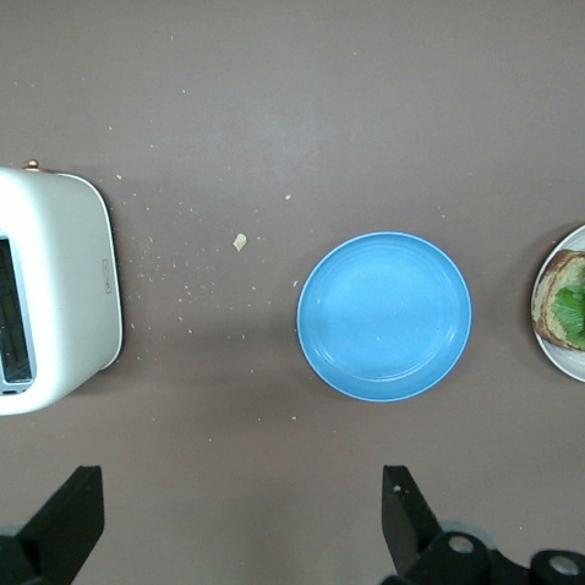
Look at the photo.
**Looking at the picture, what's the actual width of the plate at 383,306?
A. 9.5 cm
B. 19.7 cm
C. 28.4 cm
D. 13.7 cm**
B.

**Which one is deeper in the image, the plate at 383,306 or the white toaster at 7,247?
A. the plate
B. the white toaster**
A.

